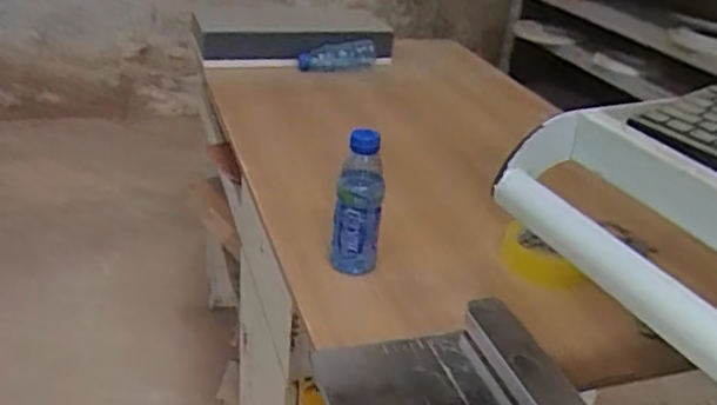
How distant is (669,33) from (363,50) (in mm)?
1302

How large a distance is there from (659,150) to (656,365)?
1.227 ft

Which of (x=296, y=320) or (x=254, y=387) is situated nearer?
(x=296, y=320)

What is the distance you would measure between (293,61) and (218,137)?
13.62 inches

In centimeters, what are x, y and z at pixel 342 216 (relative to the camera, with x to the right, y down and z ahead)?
(-2.3, 1.9, 97.5)

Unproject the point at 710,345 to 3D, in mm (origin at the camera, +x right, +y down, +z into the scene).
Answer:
(230, 93, 448)

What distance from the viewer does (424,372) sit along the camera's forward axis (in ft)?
2.35

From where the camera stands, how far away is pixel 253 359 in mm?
1421

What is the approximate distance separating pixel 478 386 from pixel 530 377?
0.172ft

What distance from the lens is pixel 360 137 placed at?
0.92 metres

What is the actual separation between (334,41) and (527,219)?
5.007ft

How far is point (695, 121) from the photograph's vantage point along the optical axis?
60.3 centimetres

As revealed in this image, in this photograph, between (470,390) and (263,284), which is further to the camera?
(263,284)

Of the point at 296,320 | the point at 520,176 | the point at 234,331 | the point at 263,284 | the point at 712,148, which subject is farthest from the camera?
the point at 234,331

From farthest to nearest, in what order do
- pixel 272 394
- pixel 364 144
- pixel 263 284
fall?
pixel 272 394, pixel 263 284, pixel 364 144

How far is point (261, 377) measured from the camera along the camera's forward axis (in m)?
1.40

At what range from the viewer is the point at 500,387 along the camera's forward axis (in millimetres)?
690

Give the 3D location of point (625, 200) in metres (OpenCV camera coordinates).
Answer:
(0.275, -0.002, 0.706)

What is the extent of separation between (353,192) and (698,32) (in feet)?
7.21

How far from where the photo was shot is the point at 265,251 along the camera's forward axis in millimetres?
1187

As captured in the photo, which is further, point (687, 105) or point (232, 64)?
point (232, 64)

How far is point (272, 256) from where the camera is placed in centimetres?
115.1

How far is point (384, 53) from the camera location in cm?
215.2
